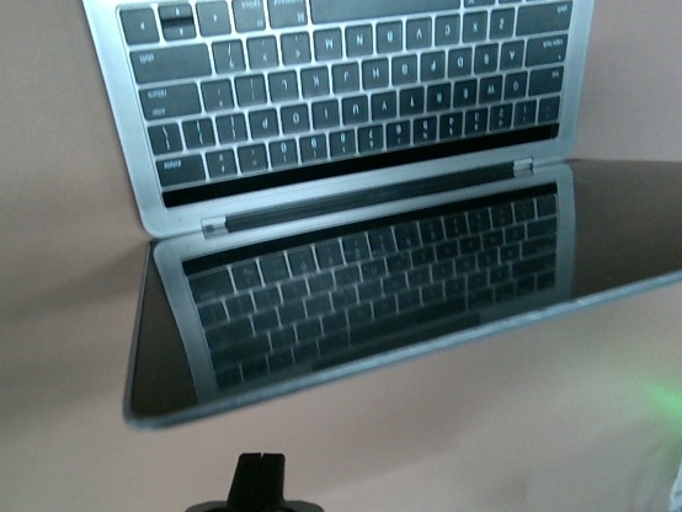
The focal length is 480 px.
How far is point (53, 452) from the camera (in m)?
0.338
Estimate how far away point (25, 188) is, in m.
0.263
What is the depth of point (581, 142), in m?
0.349
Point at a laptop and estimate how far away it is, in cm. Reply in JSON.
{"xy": [352, 184], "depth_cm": 30.8}
